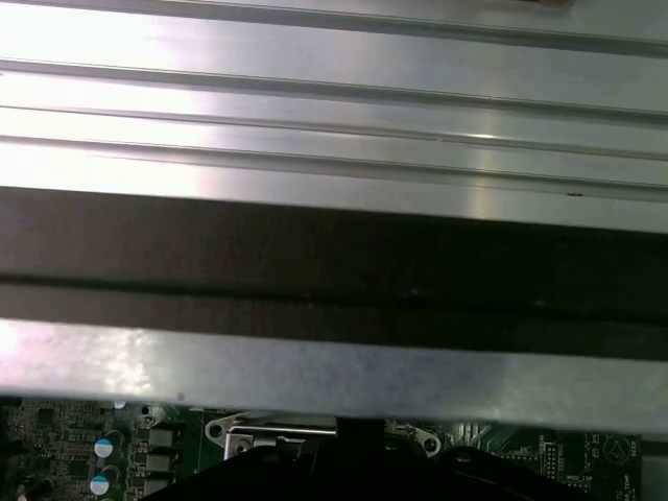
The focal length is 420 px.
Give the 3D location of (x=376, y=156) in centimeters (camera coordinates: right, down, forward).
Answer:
(2.3, -5.2, 21.7)

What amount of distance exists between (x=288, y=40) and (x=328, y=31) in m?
0.02

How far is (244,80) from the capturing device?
21.4 cm

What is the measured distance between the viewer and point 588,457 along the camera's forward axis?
0.600ft

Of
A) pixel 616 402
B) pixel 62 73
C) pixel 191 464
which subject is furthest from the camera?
pixel 62 73

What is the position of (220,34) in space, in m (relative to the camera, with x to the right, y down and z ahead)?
(-0.058, -0.115, 0.216)

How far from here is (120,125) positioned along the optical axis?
0.702ft

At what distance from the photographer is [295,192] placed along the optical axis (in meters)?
0.22

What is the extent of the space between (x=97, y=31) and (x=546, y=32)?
237 mm

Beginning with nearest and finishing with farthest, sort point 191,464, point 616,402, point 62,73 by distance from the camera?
point 616,402, point 191,464, point 62,73

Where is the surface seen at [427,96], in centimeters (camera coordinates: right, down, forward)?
(5.0, -8.3, 21.6)

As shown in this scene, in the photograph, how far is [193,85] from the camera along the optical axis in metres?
0.22

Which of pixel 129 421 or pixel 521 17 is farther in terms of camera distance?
pixel 521 17

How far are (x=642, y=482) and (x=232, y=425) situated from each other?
18.4 cm

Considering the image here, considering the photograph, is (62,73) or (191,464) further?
(62,73)

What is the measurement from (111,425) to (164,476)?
0.03 meters

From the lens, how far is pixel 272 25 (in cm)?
21.7

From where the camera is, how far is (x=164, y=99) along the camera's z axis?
21.4cm

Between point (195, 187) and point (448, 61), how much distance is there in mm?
148

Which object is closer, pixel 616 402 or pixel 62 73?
pixel 616 402

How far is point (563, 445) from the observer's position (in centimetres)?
18.3

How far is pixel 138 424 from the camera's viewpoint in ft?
0.59

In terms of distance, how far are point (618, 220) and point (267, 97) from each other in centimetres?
20.0
